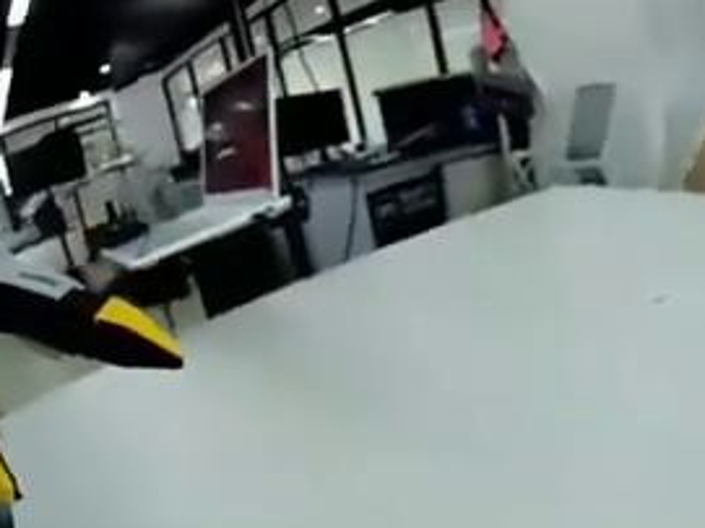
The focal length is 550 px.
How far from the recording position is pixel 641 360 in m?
0.41

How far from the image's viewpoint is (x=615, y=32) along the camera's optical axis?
2.12m

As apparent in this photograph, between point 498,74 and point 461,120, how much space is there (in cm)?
30.2

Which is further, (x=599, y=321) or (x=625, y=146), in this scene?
(x=625, y=146)

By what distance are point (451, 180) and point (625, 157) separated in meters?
0.81

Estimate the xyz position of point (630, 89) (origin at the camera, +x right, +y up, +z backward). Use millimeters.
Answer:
(1221, 816, -2152)

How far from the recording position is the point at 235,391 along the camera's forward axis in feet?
1.64

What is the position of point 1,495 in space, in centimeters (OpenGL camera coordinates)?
(-13.6, -8.4, -16.7)

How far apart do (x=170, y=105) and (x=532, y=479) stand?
511.5cm

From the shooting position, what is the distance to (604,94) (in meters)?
2.07

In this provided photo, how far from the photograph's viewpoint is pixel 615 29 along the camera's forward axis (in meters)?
2.11

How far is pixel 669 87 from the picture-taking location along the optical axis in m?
2.04

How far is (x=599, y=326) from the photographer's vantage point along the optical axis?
0.49 metres

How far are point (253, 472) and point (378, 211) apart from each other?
1.93 meters

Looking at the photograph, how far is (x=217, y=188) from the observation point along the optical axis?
0.99 m

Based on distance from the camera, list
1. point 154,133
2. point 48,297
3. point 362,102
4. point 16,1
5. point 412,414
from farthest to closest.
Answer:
point 154,133, point 362,102, point 16,1, point 412,414, point 48,297

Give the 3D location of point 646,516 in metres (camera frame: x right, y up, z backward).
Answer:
(0.163, -0.132, -0.247)

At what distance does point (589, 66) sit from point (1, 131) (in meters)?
4.62

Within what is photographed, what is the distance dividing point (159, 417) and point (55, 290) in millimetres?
275

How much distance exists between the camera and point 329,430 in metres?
0.40

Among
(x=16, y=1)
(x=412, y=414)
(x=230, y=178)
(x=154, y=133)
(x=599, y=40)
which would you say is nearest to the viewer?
(x=412, y=414)
